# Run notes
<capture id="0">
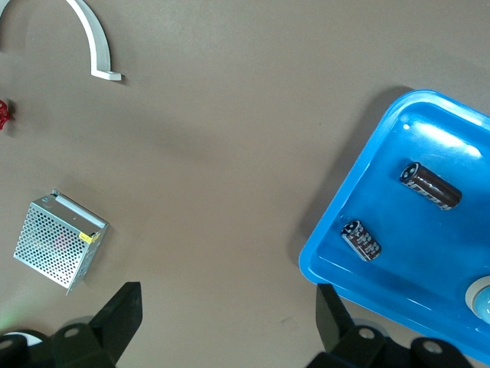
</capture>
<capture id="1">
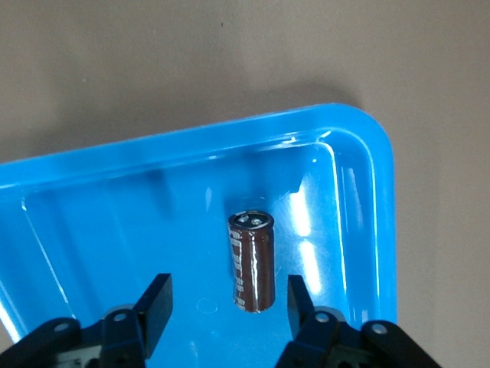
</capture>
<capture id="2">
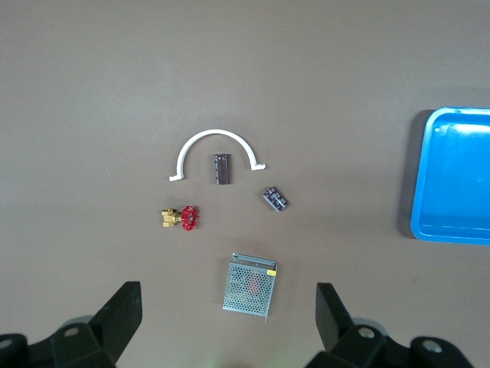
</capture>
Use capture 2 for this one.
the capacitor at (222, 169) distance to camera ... 60cm.
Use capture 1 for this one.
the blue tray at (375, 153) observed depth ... 16cm.
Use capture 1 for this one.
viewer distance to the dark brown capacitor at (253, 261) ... 18cm.
